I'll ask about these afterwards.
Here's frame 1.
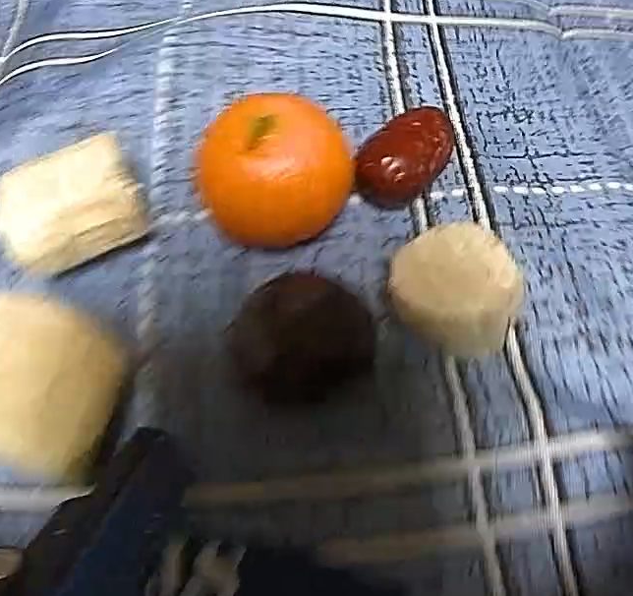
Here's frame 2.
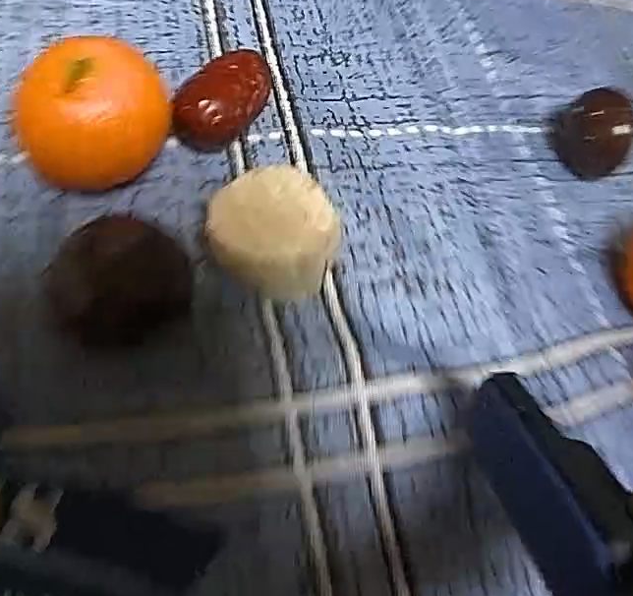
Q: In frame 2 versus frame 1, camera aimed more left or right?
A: right
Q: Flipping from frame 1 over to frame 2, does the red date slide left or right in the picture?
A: left
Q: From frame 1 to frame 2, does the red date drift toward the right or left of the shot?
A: left
